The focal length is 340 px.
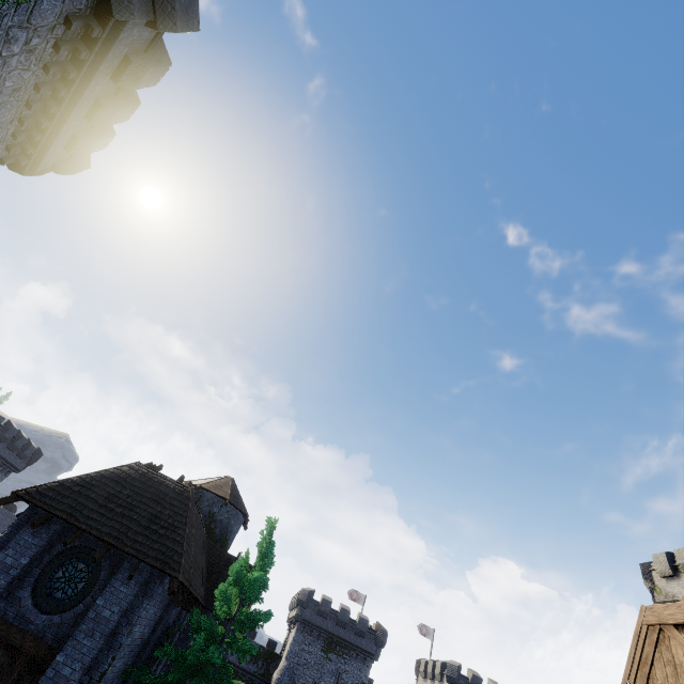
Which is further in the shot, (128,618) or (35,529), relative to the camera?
(35,529)

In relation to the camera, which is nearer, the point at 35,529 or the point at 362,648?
the point at 35,529

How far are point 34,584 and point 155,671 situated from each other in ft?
31.6

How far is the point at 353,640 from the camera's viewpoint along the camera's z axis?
41.3 metres

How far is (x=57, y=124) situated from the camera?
1322cm

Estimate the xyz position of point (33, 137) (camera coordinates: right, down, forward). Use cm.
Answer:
(-1200, -796, 1330)

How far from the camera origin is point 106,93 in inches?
519

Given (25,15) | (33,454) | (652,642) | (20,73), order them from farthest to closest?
(33,454)
(20,73)
(25,15)
(652,642)

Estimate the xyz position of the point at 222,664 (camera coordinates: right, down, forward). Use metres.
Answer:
(-4.83, 13.06, 13.86)

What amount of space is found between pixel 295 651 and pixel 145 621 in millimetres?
37890

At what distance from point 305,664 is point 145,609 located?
39.2 metres

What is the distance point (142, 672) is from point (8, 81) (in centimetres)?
2066

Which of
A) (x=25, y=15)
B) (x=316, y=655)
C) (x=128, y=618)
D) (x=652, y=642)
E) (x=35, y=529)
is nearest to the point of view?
(x=652, y=642)

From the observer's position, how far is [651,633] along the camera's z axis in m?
7.89

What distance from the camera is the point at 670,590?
29500mm

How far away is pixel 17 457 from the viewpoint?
43438mm

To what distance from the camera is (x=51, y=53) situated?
1030cm

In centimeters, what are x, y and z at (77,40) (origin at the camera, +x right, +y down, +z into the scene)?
(-802, -916, 1038)

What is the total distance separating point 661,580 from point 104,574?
43.3m

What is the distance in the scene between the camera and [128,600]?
38.6 ft

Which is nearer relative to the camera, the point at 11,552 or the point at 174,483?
the point at 11,552

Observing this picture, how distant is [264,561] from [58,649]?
24.8ft

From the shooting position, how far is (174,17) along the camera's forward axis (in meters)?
10.8
